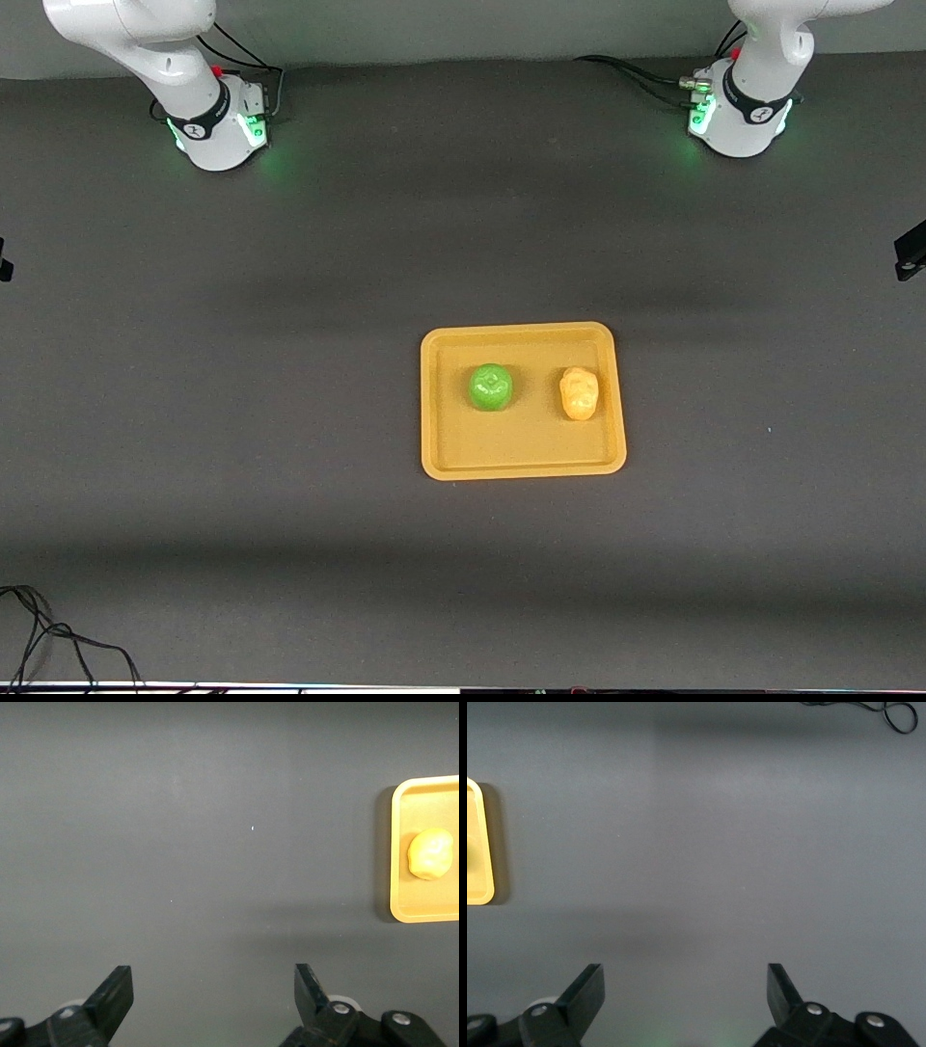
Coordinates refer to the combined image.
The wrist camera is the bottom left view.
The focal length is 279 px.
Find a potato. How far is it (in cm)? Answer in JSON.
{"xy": [430, 853], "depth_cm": 48.1}
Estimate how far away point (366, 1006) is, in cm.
58.2
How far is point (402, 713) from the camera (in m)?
0.495
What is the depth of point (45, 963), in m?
0.600
